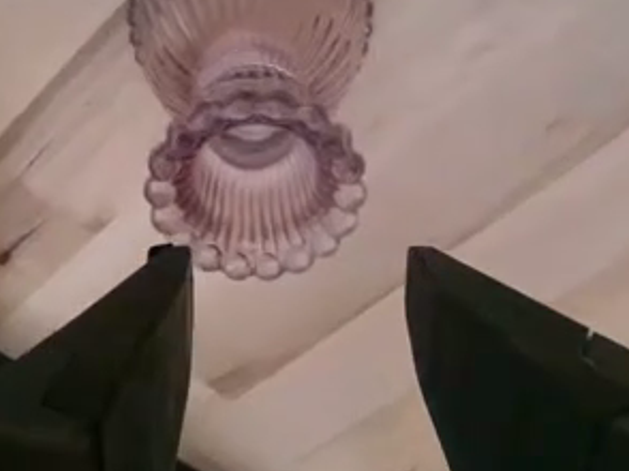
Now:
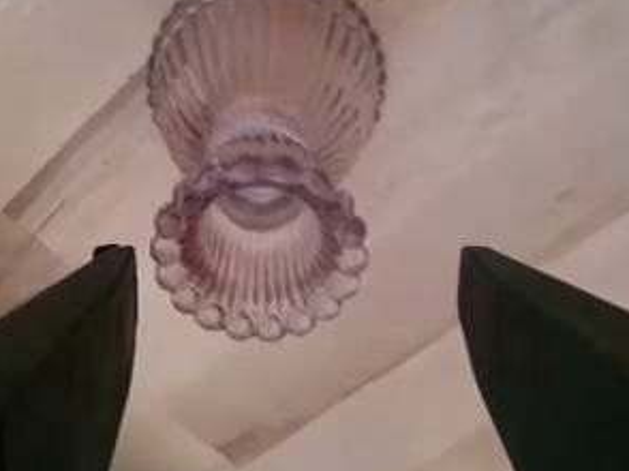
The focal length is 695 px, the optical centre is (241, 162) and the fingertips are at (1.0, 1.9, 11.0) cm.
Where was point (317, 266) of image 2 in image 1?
[314, 203]
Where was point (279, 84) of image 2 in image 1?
[267, 17]
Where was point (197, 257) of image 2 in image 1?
[193, 199]
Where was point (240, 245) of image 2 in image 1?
[234, 183]
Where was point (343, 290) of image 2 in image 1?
[341, 226]
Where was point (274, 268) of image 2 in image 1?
[270, 206]
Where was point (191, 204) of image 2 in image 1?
[186, 144]
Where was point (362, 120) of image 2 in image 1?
[352, 53]
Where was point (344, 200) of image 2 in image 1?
[343, 135]
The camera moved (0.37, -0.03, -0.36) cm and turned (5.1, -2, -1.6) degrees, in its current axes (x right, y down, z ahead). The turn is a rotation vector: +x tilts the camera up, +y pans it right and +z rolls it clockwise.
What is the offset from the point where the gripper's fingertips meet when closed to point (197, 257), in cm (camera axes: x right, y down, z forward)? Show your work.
Match in image 1: (193, 199)
Lens distortion: small
Without the rotation = (193, 199) rotated by (-5.1, 2, 1.6) degrees = (215, 260)
Disparity in x = 215 − 197 = 18 px
Pixels from centre = 215 − 241 = -26 px
Depth = (focal length × move right − pixels from centre × move ahead) / disparity = (695 × 0.37 − (-26) × (-0.36)) / 18 = (257.15 − 9.36) / 18 = 247.79 / 18 = 13.8 cm
Right of the camera = (x − centre x) × depth / focal length = (197 − 241) × 13.8 / 695 = -0.9 cm
Down from the camera = (y − centre y) × depth / focal length = (257 − 162) × 13.8 / 695 = 1.9 cm
Offset = (right, down, depth) − fingertips = (-0.9, 1.9, 13.8) − (1.0, 1.9, 11.0) = (-1.9, 0.0, 2.8) cm
Would closing now pinch that exact spot? no
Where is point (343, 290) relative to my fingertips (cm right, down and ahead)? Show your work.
Match in image 1: (341, 226)
Lens distortion: small
Without the rotation = (341, 226) rotated by (-5.1, 2, 1.6) degrees = (365, 293)
Disparity in x = 365 − 343 = 22 px
Pixels from centre = 365 − 241 = 124 px
Depth = (focal length × move right − pixels from centre × move ahead) / disparity = (695 × 0.37 − 124 × (-0.36)) / 22 = (257.15 − (-44.64)) / 22 = 301.79 / 22 = 13.7 cm
Right of the camera = (x − centre x) × depth / focal length = (343 − 241) × 13.7 / 695 = 2.0 cm
Down from the camera = (y − centre y) × depth / focal length = (290 − 162) × 13.7 / 695 = 2.5 cm
Offset = (right, down, depth) − fingertips = (2.0, 2.5, 13.7) − (1.0, 1.9, 11.0) = (1.0, 0.6, 2.7) cm
Would closing now pinch that exact spot? no
